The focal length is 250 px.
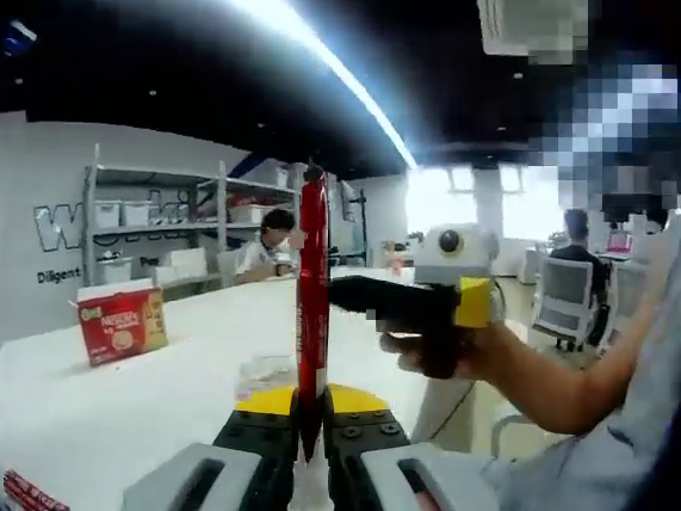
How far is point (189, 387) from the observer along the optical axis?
1.180 feet

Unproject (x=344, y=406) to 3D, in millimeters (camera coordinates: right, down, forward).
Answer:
(2, 53, 77)

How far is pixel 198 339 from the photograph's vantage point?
1.964ft

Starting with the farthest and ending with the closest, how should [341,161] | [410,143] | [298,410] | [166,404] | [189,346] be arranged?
[341,161] > [410,143] > [189,346] > [166,404] > [298,410]

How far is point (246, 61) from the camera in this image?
5.491 ft

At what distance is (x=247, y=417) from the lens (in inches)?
2.85

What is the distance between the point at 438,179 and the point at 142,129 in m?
5.590

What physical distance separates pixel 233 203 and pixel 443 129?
11.601 ft

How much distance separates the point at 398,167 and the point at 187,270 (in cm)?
495.5

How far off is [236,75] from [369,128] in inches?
87.48

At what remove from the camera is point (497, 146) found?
3.844 m

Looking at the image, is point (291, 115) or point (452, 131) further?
point (452, 131)

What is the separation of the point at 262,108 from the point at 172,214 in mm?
1704

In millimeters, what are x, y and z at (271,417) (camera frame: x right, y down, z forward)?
(-24, 58, 75)

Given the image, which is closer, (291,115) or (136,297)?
(136,297)

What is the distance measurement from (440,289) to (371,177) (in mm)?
6120

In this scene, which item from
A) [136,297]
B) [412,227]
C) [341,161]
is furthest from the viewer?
[412,227]

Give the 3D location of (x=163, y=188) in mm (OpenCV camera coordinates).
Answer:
(-2085, -850, 2398)

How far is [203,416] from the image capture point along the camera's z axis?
0.287m

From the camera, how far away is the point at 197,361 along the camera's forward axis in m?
0.470

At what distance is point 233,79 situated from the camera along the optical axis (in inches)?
74.22

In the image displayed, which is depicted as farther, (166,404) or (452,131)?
(452,131)

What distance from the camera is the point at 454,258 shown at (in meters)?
0.218
